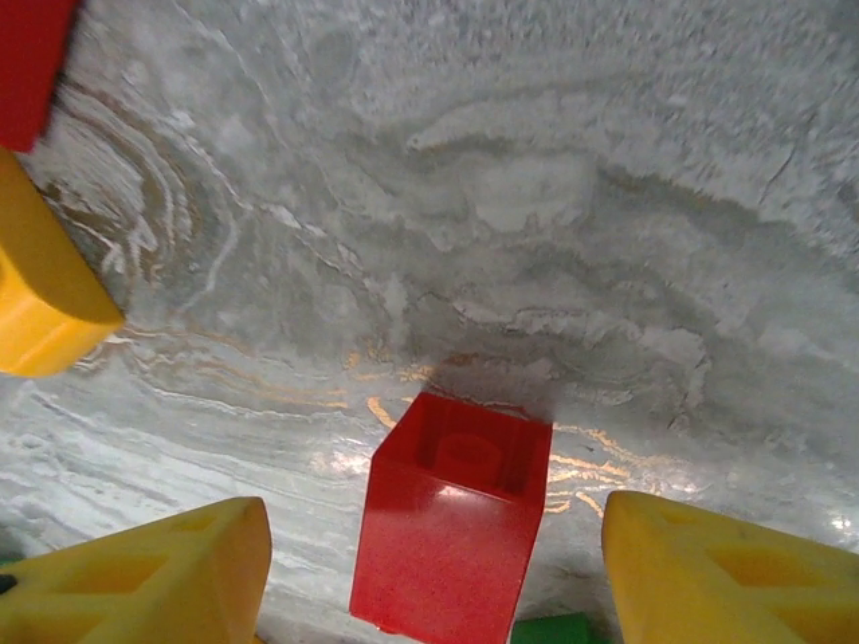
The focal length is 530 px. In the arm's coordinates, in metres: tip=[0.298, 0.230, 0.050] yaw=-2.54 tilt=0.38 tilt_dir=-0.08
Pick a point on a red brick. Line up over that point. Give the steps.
Red brick: pixel (450, 530)
Spot straight below the gripper: (437, 519)
Offset right in the image ≈ 0.002 m
Offset up in the image ≈ -0.002 m
Image right, in the arm's axes = (cos(yaw), sin(yaw)) = (cos(-2.54), sin(-2.54)) = (-0.824, -0.566)
Image up, in the arm's axes = (-sin(yaw), cos(yaw)) = (0.566, -0.824)
Move = offset right × image right + offset up × image up = 0.002 × (-0.824, -0.566) + (-0.002) × (0.566, -0.824) = (-0.003, 0.001) m
New position = tip + move = (0.298, 0.230) + (-0.003, 0.001) = (0.295, 0.231) m
Distance to move = √((-0.003)² + 0.001²) = 0.003 m
Lined up before the move (within 0.02 m)? 0.003 < 0.02, so yes
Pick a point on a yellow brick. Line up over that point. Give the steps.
Yellow brick: pixel (40, 297)
Spot straight below the gripper: (437, 519)
Offset right in the image ≈ -0.101 m
Offset up in the image ≈ 0.037 m
Image right, in the arm's axes = (cos(yaw), sin(yaw)) = (cos(-2.54), sin(-2.54)) = (-0.824, -0.566)
Image up, in the arm's axes = (-sin(yaw), cos(yaw)) = (0.566, -0.824)
Move = offset right × image right + offset up × image up = -0.101 × (-0.824, -0.566) + 0.037 × (0.566, -0.824) = (0.104, 0.027) m
New position = tip + move = (0.298, 0.230) + (0.104, 0.027) = (0.402, 0.257) m
Distance to move = √(0.104² + 0.027²) = 0.107 m
Lined up before the move (within 0.02 m)? 0.107 ≥ 0.02, so no
